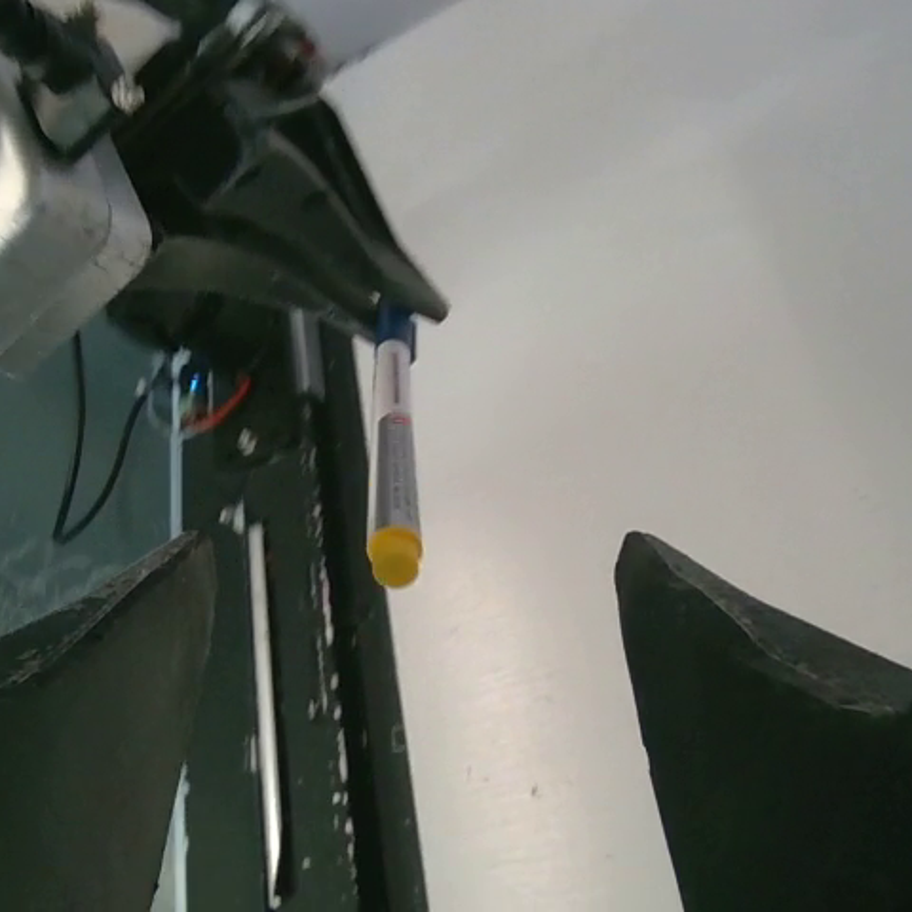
Prompt: how far from the yellow cap seen at column 392, row 542 are the gripper tips right now
Answer in millimeters.
Response: 8 mm

